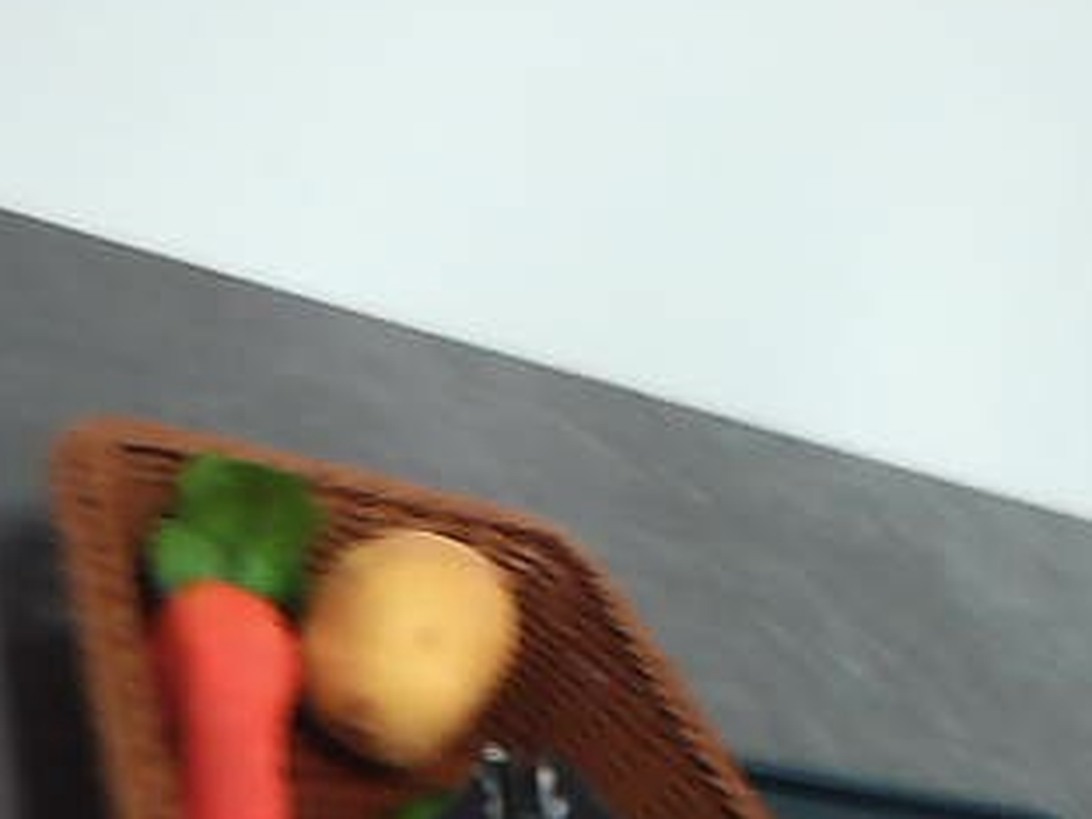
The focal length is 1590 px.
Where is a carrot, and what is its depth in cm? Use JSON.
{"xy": [229, 659], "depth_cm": 43.3}
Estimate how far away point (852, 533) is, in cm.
91.9
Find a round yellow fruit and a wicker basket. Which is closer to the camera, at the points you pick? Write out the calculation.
Round yellow fruit: pixel (414, 617), depth ≈ 46.1 cm
Wicker basket: pixel (593, 694), depth ≈ 51.6 cm
Comparison: 46.1 < 51.6
Closer: round yellow fruit
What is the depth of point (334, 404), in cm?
74.6
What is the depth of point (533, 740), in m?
0.522
